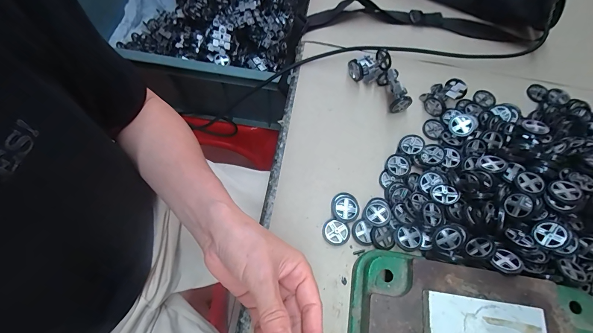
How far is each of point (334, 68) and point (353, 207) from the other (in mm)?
196

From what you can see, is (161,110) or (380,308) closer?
(380,308)

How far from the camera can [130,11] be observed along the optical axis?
0.649 m

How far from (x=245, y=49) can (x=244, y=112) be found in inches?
4.84

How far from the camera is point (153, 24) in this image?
0.655m

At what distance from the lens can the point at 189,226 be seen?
0.279m

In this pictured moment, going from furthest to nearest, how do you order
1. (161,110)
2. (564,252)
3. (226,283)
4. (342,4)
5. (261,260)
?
(342,4) → (161,110) → (564,252) → (226,283) → (261,260)

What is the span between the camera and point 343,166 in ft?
1.132

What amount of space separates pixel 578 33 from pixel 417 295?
0.474 metres

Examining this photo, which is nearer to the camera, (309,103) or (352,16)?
(309,103)

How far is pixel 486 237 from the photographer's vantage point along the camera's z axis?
28.7cm

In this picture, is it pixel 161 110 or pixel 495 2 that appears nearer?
pixel 161 110

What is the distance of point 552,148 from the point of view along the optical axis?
0.333 m

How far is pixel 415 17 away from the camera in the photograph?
0.435 meters

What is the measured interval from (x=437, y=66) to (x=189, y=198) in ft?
1.203

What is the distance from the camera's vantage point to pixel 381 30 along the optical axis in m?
0.430

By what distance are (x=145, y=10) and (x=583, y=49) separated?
2.745ft

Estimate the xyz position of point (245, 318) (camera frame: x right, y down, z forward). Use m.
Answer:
(-0.046, 0.140, 0.276)

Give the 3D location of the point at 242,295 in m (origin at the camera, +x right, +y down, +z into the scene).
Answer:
(-0.047, 0.112, 0.262)

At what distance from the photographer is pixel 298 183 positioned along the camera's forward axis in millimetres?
334

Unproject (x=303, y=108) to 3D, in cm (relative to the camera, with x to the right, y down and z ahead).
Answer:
(0.9, -7.3, 37.5)

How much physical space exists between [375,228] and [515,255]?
4.86 inches

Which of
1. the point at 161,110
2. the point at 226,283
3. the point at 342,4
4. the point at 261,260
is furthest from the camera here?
the point at 342,4
